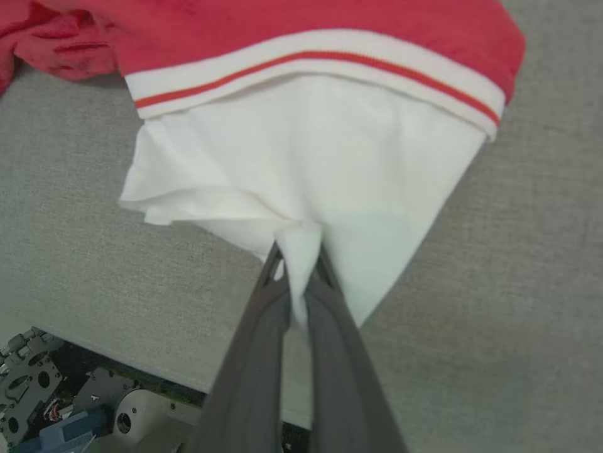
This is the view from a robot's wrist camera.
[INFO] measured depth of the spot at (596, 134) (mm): 110
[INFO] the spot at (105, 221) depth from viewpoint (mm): 180
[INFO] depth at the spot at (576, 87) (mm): 112
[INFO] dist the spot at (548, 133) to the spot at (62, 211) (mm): 257
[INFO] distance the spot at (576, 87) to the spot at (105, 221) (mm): 235
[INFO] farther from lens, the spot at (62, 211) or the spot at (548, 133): spot at (62, 211)
